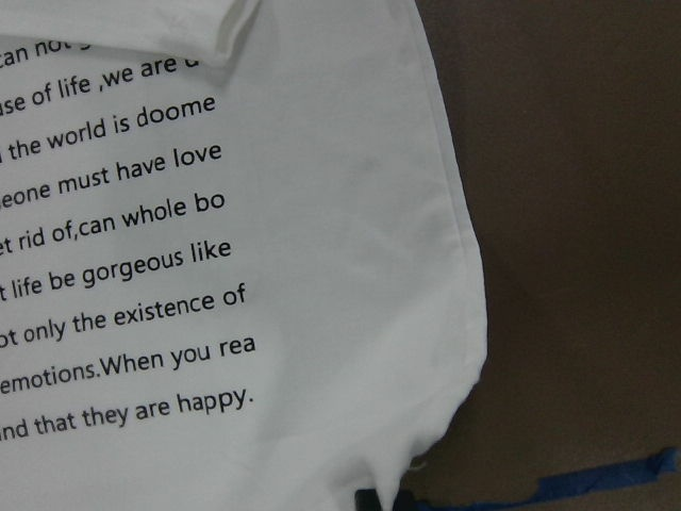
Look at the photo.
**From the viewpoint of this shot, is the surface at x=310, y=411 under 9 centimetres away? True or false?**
false

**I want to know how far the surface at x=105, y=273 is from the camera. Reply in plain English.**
Roughly 23.0 centimetres.

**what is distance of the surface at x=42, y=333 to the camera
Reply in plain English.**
The surface at x=42, y=333 sits about 23.3 centimetres away.

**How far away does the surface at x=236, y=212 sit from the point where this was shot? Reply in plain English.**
22.2 centimetres from the camera.

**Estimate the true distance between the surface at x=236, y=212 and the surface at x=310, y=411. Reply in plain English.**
~9.4 centimetres

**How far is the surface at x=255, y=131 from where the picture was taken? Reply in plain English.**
About 22.3 centimetres.

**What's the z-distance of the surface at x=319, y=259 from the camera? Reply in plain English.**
It's roughly 21.7 centimetres from the lens.

